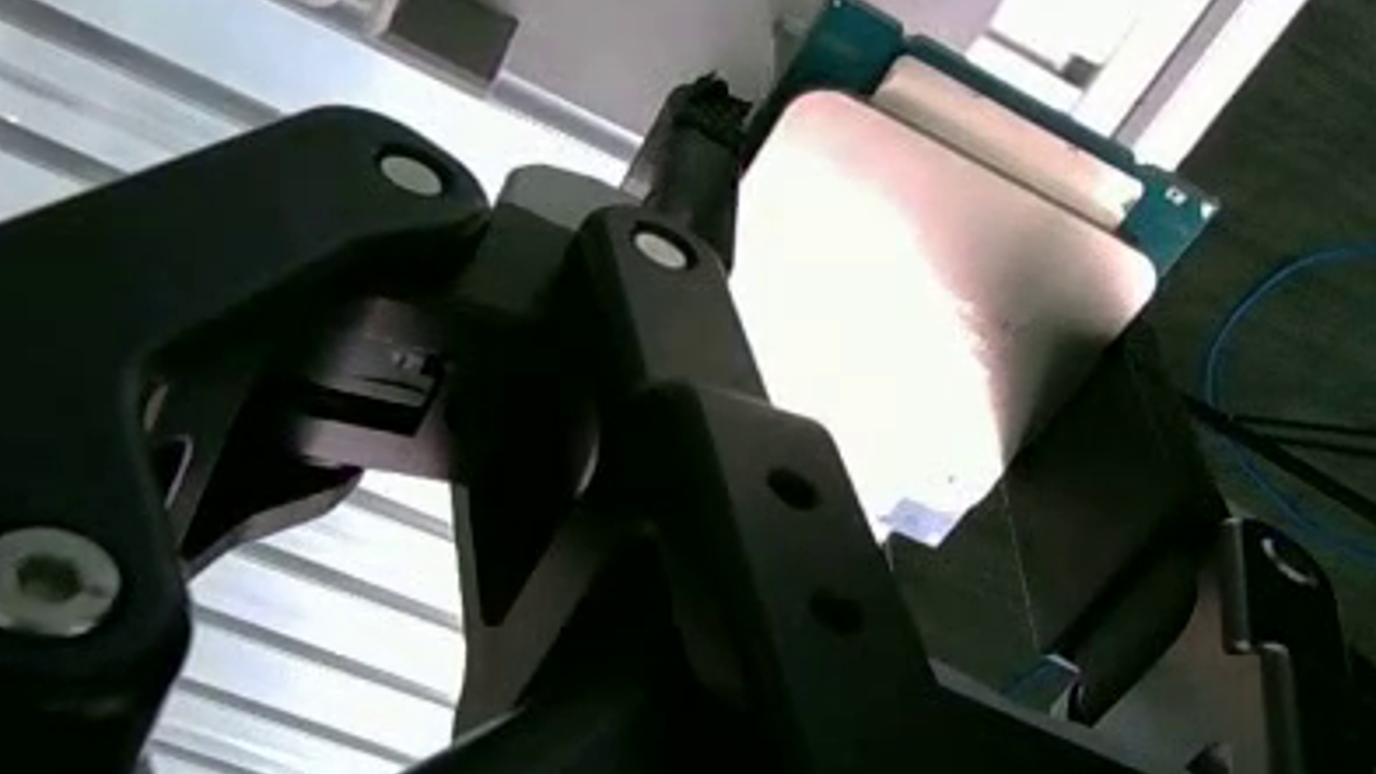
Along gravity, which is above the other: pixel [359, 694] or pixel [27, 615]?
pixel [27, 615]
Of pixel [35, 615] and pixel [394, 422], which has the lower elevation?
pixel [394, 422]
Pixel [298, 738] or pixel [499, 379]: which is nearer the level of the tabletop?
pixel [298, 738]
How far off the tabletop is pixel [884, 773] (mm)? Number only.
300
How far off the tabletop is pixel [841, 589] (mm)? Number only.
286
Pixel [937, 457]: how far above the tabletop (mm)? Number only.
218
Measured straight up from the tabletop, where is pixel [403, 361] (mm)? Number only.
260
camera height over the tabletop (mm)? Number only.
346
